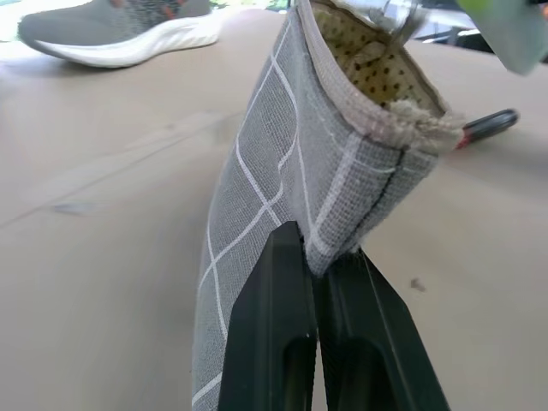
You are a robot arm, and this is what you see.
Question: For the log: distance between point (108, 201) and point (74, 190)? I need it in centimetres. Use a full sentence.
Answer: Measured point to point, point (108, 201) and point (74, 190) are 2.8 centimetres apart.

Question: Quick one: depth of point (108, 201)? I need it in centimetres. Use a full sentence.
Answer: The z-distance from the camera to point (108, 201) is 21.2 centimetres.

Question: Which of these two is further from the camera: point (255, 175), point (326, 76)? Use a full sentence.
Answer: Of point (255, 175) and point (326, 76), the camera is farther from point (255, 175).

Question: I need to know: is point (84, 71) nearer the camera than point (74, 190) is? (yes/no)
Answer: no

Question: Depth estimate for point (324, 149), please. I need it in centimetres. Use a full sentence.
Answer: The depth at point (324, 149) is 6.5 centimetres.

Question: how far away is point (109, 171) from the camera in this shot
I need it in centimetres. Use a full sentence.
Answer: In camera coordinates, point (109, 171) has a depth of 23.7 centimetres.

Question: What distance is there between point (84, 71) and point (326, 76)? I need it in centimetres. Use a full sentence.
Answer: As the crow flies, point (84, 71) to point (326, 76) is 42.0 centimetres.

